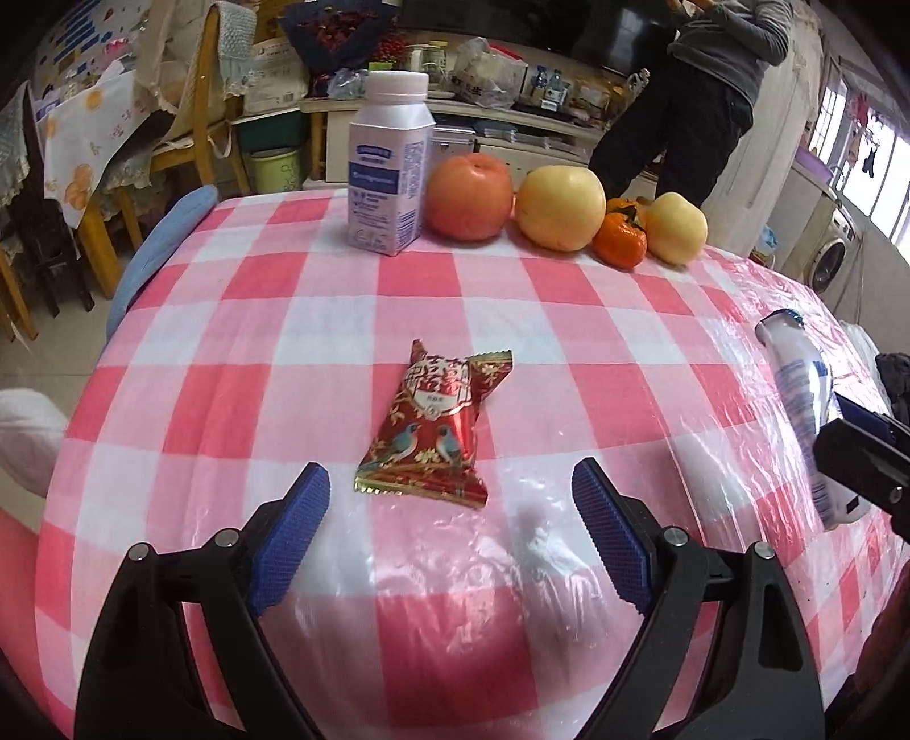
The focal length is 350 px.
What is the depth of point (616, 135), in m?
0.786
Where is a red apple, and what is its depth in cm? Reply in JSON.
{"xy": [469, 191], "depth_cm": 23.4}
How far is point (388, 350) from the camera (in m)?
0.186
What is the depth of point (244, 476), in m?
0.129
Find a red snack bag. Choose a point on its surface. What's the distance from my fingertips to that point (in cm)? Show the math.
Where the fingertips would meet: pixel (448, 462), depth ≈ 13.1 cm
Red snack bag: pixel (421, 451), depth ≈ 13.2 cm
Ahead = object depth - fingertip depth = 13.2 - 13.1 = 0.1 cm
Right of the fingertips ≈ -1.1 cm
Down from the fingertips ≈ -0.4 cm
Distance = √(ahead² + right² + down²) = √(0.1² + (-1.1)² + (-0.4)²) = 1.2 cm
